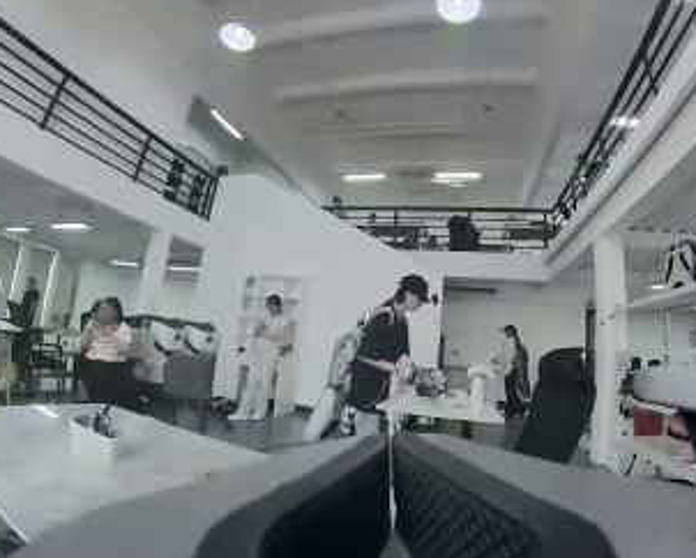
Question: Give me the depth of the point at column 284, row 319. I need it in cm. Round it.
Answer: ~437cm

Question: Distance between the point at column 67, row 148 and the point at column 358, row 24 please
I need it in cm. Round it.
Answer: ~454cm

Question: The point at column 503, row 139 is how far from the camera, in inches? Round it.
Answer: ~264in

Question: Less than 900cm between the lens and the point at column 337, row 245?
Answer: yes

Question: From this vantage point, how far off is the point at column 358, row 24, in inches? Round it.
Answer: ~189in

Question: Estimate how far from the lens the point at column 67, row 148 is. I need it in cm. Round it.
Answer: ~330cm

